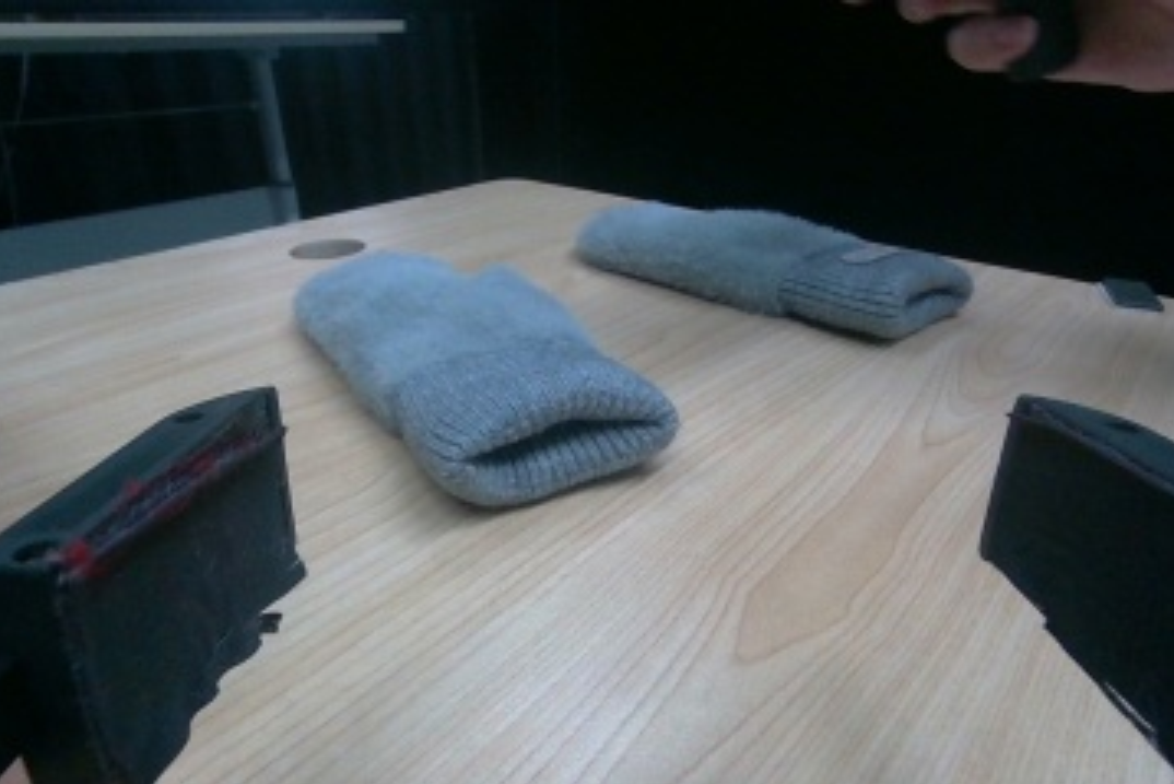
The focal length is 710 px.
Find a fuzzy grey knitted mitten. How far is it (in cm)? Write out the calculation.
Position in the image: (762, 260)
Edge pixels: (593, 219), (956, 310)
Size in pixels = √((956 − 593)² + (310 − 219)²) = 374 px
Physical size ≈ 20.6 cm
Distance from the camera = focal length × physical size ÷ size in pixels = 710 × 20.6 ÷ 374 = 39.1 cm
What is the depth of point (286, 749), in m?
0.15
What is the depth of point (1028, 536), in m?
0.09
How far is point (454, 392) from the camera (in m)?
0.22
